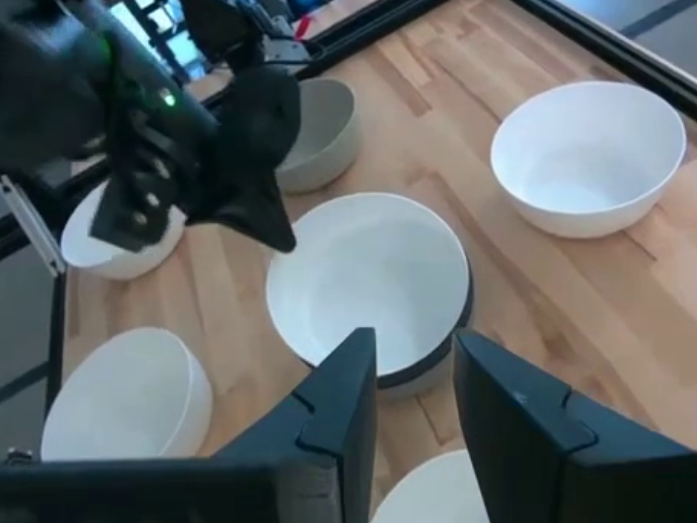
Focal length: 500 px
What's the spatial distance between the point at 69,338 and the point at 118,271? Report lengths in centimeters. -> 10.9 centimeters
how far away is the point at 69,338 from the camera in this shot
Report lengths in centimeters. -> 63.7 centimeters
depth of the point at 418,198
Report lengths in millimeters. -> 546 millimeters
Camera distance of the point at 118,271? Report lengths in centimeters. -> 62.0 centimeters
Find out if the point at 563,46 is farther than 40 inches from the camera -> no
